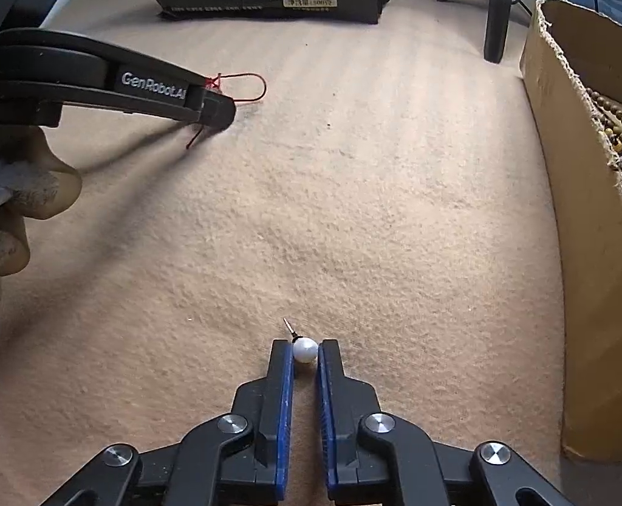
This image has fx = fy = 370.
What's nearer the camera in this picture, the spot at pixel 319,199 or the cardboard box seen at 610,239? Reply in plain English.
Looking at the spot at pixel 319,199 and the cardboard box seen at 610,239, what sits nearer the lens is the cardboard box seen at 610,239.

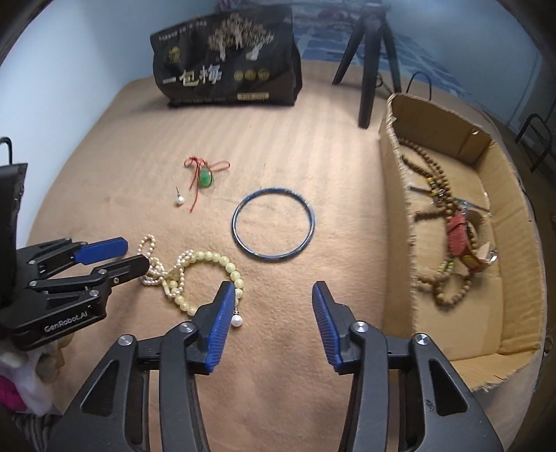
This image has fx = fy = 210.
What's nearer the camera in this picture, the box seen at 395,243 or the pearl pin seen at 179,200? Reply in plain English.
Looking at the box seen at 395,243 and the pearl pin seen at 179,200, what sits nearer the lens is the box.

